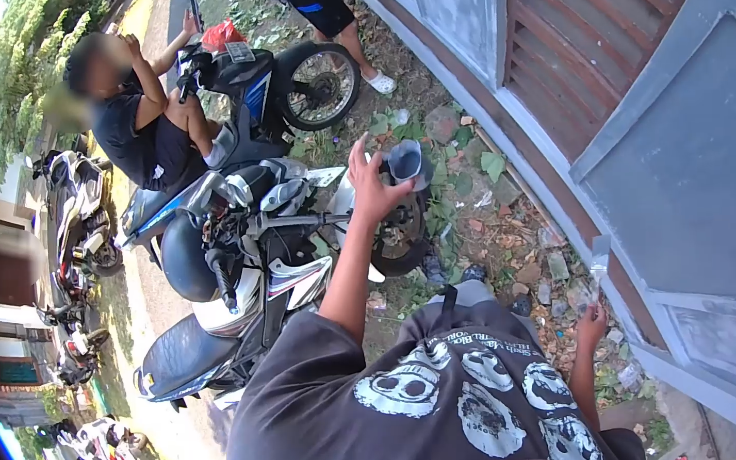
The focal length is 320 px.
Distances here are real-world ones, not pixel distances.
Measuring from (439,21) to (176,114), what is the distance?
3.666 feet

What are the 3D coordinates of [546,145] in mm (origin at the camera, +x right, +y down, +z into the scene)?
(582, -278, 898)

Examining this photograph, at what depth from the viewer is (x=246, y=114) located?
1496 mm

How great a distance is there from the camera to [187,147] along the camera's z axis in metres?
1.342

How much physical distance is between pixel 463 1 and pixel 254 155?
1.270m

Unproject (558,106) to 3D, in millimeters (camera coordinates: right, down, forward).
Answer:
(508, -337, 700)

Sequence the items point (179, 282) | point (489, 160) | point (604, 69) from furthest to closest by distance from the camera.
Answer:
point (489, 160), point (179, 282), point (604, 69)

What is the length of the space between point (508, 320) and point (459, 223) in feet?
3.305

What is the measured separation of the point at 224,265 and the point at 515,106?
3.287 ft

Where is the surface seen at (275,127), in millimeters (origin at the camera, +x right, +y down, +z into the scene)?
(-501, -521, 1561)

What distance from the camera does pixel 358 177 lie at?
22.95 inches

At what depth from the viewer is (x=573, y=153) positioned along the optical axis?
2.569 ft

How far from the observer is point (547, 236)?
1.273 metres

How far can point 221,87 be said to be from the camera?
1205mm

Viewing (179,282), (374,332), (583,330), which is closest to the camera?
(583,330)

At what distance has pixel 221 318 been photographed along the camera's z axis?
1003mm

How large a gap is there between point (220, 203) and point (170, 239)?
195 mm

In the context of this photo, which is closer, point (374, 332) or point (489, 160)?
point (489, 160)

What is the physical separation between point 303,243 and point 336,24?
1.036 metres

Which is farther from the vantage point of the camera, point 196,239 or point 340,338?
point 196,239

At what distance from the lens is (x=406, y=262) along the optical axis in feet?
4.626

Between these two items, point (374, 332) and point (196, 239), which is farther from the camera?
point (374, 332)

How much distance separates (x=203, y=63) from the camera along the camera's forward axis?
1.090 metres
